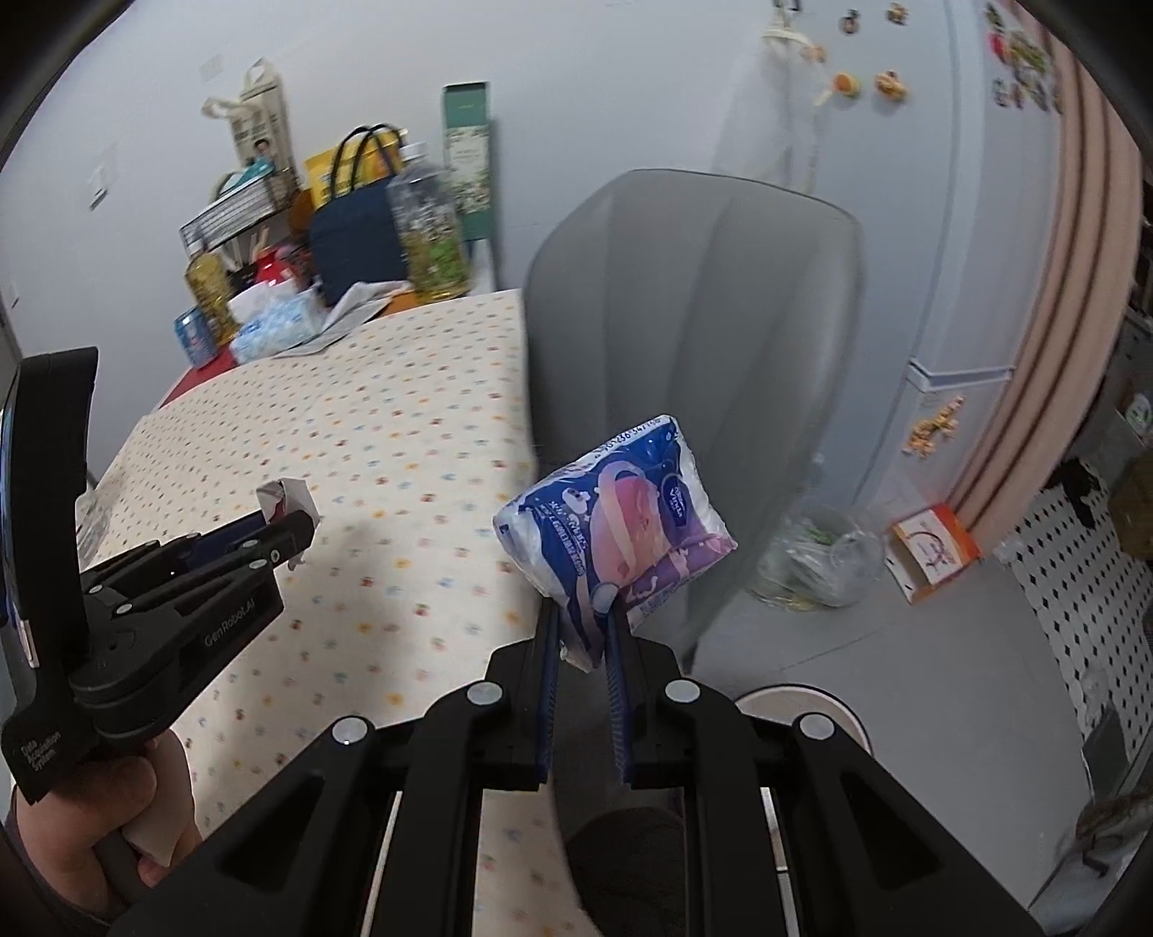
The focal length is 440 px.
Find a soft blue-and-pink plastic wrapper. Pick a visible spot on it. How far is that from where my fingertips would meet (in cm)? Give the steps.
Where the fingertips would meet: pixel (579, 616), depth: about 12.9 cm
Soft blue-and-pink plastic wrapper: pixel (622, 525), depth: about 12.8 cm
Ahead = object depth - fingertip depth = 12.8 - 12.9 = -0.1 cm
Right of the fingertips: about 1.2 cm
Down from the fingertips: about -2.8 cm
Straight-line distance = sqrt(ahead^2 + right^2 + down^2) = sqrt((-0.1)^2 + 1.2^2 + (-2.8)^2) = 3.0 cm
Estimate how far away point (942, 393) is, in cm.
65.2
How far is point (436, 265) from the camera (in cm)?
51.5
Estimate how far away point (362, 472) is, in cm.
31.7
